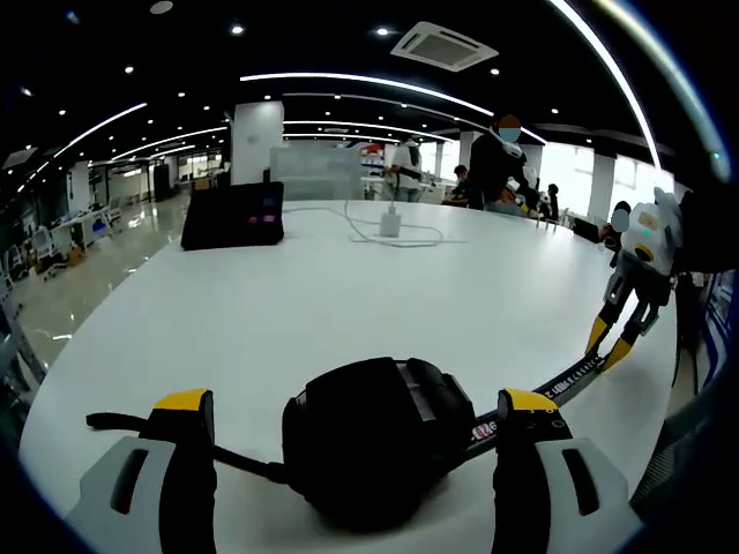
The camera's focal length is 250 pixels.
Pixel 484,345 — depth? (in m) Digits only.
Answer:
0.23
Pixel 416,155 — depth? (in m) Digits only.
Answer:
2.61
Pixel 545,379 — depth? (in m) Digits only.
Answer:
0.18
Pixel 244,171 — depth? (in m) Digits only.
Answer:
3.75
